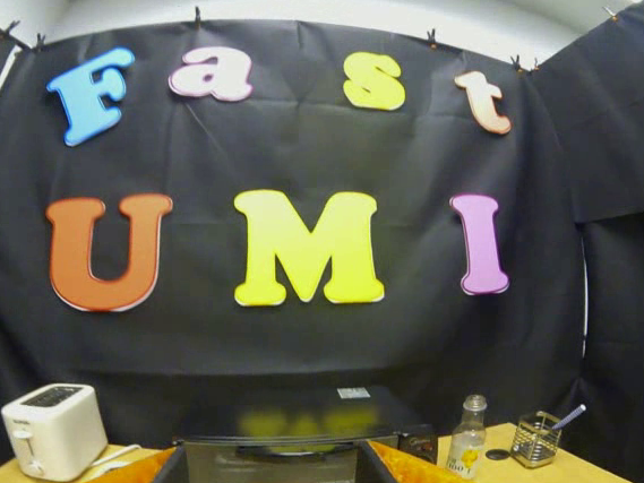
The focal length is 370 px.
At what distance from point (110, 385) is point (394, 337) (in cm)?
65.1

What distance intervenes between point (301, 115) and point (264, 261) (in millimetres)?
440

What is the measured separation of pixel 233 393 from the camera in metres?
0.688

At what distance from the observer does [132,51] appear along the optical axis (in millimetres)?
810

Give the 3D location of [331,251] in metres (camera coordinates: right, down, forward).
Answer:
(0.021, 0.025, 0.816)

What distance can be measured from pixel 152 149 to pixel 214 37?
0.463m

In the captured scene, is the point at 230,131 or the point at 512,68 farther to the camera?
the point at 512,68

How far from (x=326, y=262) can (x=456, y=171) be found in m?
0.470

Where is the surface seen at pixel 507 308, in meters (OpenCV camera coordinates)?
(0.506, 0.182, 0.871)

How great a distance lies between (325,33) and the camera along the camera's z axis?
973 mm

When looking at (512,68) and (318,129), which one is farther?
(512,68)

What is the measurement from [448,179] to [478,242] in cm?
20.2

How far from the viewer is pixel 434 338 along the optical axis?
31.66 inches

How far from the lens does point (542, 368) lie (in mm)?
866

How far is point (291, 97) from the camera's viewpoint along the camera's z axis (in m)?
0.890

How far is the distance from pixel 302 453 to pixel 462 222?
0.738m

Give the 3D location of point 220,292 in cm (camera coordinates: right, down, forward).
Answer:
(-21.7, 12.1, 74.1)

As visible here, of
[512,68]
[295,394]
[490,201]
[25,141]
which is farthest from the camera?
[512,68]

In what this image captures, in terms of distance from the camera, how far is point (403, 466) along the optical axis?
4.25 inches

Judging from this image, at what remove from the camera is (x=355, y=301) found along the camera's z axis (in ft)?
2.633

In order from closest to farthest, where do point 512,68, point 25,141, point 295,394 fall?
point 295,394
point 25,141
point 512,68

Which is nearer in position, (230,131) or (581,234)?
(230,131)

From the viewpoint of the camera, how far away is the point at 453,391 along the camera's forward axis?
795mm
